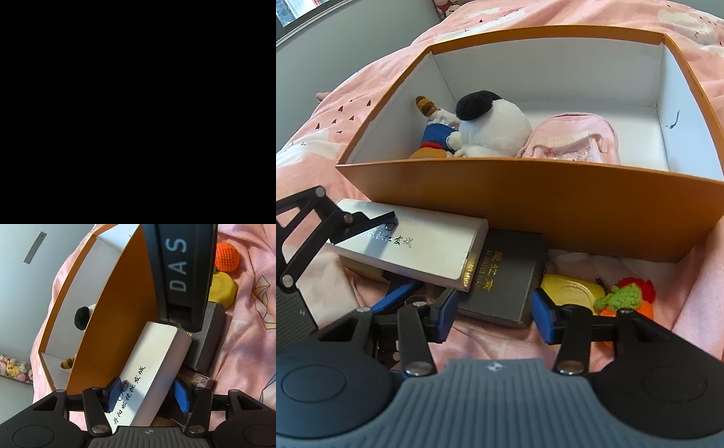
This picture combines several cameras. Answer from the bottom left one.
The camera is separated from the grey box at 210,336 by 5.5 inches.
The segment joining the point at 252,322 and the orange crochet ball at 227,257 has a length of 3.2 inches.
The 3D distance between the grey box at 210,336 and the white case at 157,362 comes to 2.2 inches.
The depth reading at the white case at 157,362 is 5.1 inches.
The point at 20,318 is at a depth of 65.0 inches.
